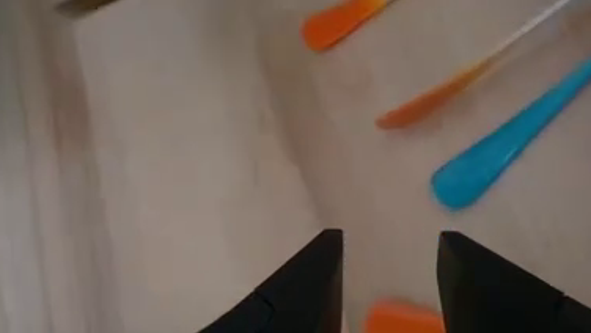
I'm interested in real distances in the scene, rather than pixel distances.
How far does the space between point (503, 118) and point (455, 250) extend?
116 mm

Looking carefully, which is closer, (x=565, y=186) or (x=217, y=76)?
(x=565, y=186)

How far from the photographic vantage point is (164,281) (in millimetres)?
253

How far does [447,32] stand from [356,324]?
0.126 metres

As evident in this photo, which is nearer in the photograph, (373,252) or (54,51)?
(373,252)

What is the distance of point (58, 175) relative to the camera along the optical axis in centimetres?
30.1

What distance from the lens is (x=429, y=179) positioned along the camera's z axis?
200mm

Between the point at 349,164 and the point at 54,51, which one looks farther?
the point at 54,51

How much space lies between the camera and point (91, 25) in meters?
0.312

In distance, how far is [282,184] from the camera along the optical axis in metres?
0.232

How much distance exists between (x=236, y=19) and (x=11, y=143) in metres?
0.166

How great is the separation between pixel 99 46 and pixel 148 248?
4.91 inches

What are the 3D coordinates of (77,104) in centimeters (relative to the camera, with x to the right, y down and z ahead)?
(-12.3, -3.5, 30.5)

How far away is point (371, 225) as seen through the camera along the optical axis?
20.9 cm

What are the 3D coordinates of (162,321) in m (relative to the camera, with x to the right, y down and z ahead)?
(-0.063, 0.074, 0.249)

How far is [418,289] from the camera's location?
0.638 ft

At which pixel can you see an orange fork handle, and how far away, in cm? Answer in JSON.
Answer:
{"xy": [404, 332], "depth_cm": 19.2}

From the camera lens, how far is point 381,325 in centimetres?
19.7
